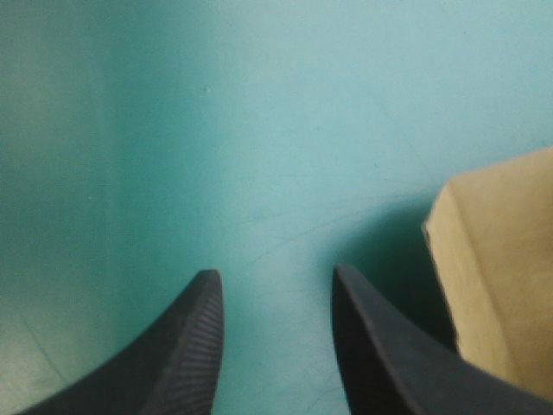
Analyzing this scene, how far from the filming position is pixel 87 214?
293mm

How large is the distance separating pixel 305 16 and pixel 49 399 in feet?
1.134

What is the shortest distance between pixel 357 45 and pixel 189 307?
1.032 feet

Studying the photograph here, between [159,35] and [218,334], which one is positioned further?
[159,35]

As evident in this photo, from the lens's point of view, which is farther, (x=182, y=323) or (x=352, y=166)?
(x=352, y=166)

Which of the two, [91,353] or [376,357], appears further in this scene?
[91,353]

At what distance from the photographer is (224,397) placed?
10.98 inches

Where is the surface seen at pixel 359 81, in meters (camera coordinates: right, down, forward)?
(0.071, -0.086, 0.351)

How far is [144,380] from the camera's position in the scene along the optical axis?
68mm

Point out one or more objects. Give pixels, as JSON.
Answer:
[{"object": "box", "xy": [501, 285]}]

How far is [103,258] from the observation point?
11.34 inches

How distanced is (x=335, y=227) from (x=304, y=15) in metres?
0.179

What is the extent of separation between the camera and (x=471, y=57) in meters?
0.373

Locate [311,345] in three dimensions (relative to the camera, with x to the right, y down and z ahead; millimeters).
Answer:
(26, 109, 295)

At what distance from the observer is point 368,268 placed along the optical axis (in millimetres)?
314

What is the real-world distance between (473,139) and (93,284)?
309mm

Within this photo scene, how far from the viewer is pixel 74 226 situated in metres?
0.290

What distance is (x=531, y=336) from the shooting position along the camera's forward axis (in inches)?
12.14
